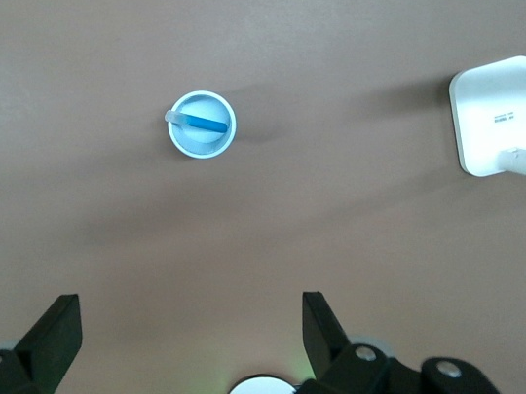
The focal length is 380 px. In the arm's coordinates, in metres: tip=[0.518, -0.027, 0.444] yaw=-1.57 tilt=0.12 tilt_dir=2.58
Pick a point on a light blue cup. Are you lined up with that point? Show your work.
Light blue cup: pixel (200, 143)
Spot straight below the gripper: (221, 151)
Error right in the image: about -0.036 m
Error up in the image: about -0.003 m
Image right, in the arm's axes = (cos(yaw), sin(yaw)) = (cos(-1.57), sin(-1.57)) = (0.001, -1.000)
Image up, in the arm's axes = (-sin(yaw), cos(yaw)) = (1.000, 0.001)
Move = error right * image right + error up * image up = -0.036 * (0.001, -1.000) + (-0.003) * (1.000, 0.001) = (-0.003, 0.036) m
New position = tip + move = (0.518, -0.027) + (-0.003, 0.036) = (0.515, 0.009) m
Length of the move = sqrt((-0.003)^2 + 0.036^2) = 0.036 m
Lined up (within 0.02 m)? 0.036 >= 0.02, so no
